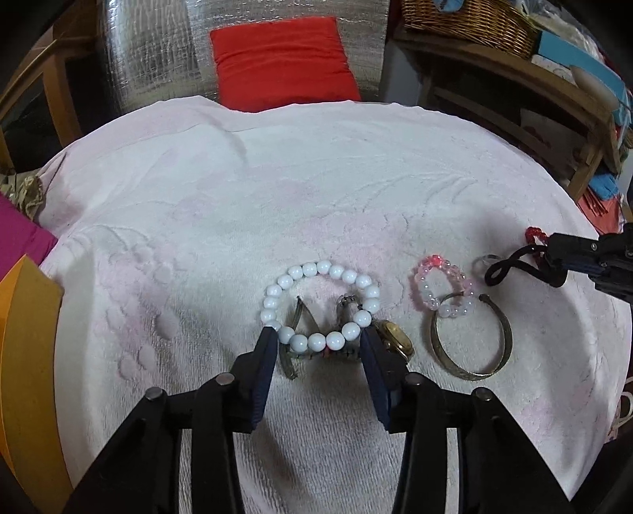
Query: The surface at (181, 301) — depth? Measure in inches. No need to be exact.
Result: approx. 6 inches
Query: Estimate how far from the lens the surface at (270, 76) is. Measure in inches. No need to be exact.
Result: approx. 19 inches
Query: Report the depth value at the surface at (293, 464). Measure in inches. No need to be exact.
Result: approx. 4 inches
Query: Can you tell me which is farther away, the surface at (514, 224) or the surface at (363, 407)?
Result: the surface at (514, 224)
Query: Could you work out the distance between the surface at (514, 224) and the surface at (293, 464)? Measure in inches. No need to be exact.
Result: approx. 11 inches
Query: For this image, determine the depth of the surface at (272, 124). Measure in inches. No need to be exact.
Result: approx. 13 inches
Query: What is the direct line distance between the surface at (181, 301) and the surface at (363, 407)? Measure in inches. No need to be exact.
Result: approx. 5 inches
